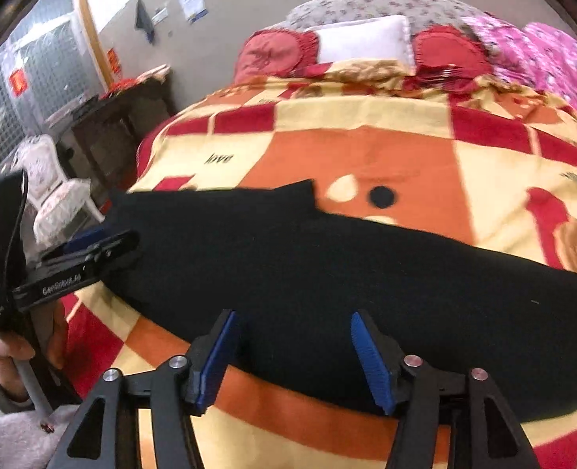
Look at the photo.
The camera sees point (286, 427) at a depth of 102 millimeters.
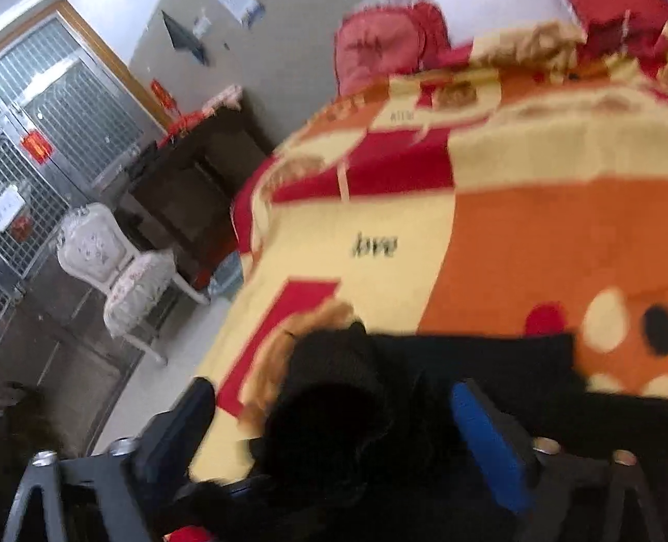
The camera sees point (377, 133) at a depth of 571 millimeters.
